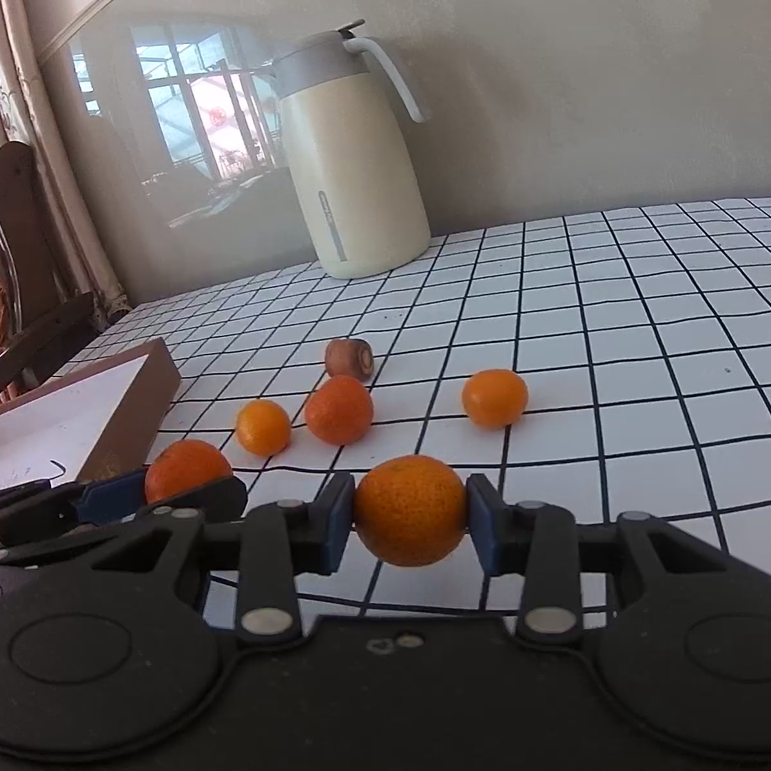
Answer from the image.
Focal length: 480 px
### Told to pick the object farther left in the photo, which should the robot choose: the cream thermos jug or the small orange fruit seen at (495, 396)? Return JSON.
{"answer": "the cream thermos jug"}

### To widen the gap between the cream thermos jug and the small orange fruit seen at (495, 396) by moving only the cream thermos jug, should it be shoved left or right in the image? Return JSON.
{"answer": "left"}

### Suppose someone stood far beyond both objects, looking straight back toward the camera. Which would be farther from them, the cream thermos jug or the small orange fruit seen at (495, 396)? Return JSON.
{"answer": "the small orange fruit"}

